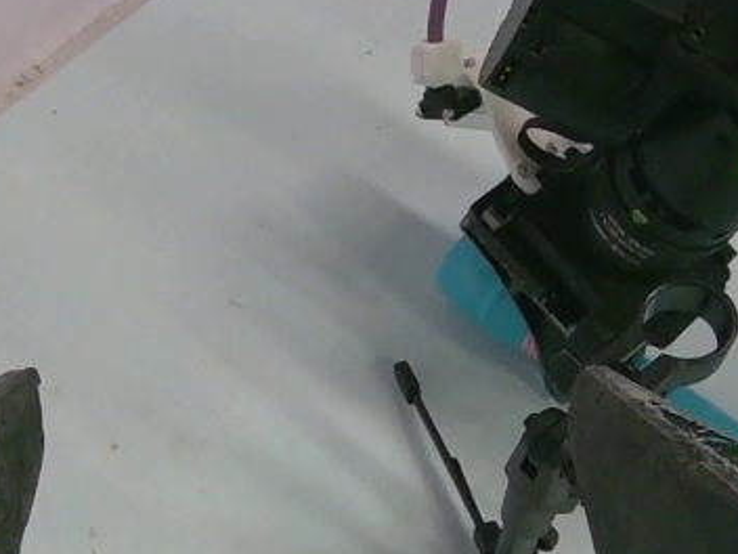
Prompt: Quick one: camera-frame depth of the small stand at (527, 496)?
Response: Depth: 30.1cm.

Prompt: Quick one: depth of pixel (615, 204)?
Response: Depth: 34.2cm.

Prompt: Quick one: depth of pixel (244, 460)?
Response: Depth: 46.9cm.

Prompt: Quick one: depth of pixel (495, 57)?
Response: Depth: 30.9cm.

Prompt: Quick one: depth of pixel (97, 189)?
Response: Depth: 56.8cm.

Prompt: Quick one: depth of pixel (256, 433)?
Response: Depth: 47.7cm.

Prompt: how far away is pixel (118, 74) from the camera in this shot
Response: The camera is 62.2cm from pixel (118, 74).

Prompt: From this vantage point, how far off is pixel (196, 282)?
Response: That's 52.9cm.

